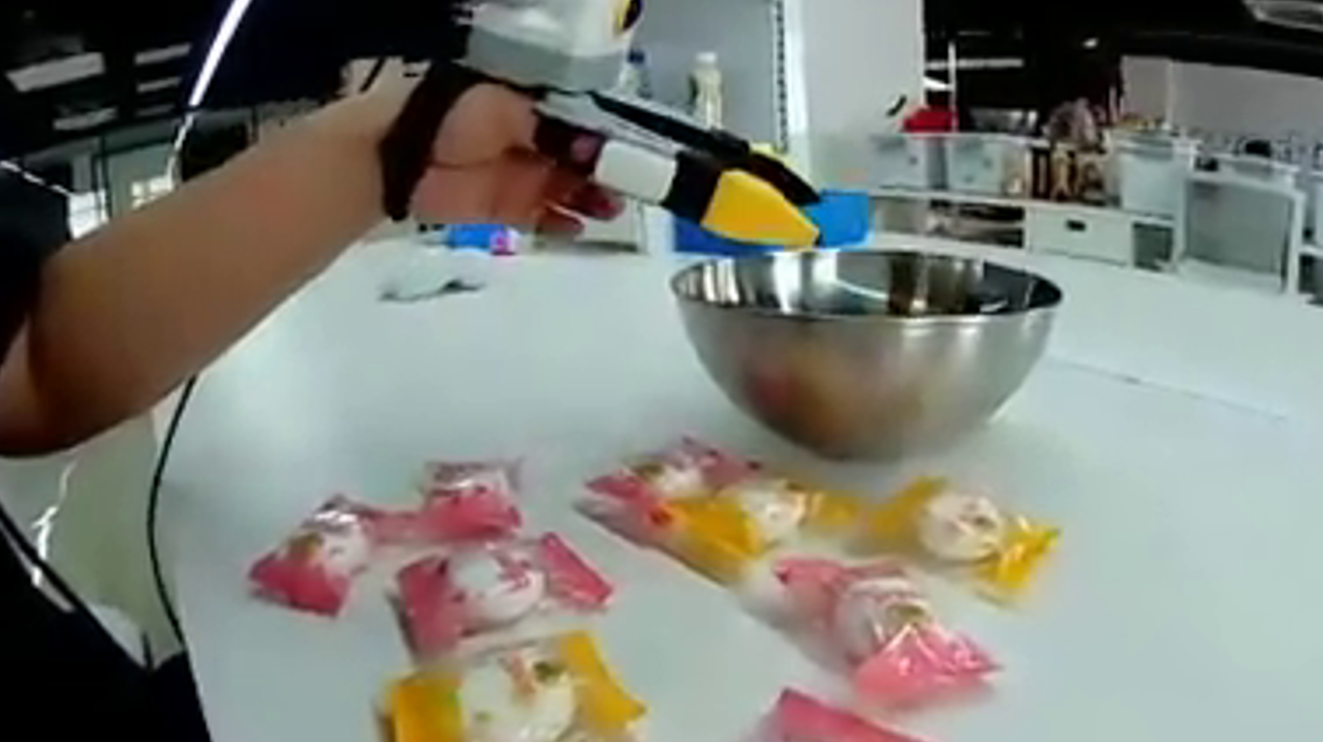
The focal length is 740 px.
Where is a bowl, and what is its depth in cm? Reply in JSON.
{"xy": [855, 351], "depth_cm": 29.2}
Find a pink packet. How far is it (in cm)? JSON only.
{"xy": [474, 593], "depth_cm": 24.3}
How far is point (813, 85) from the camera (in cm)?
277.1
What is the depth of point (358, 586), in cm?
27.3
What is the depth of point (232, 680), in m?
0.212
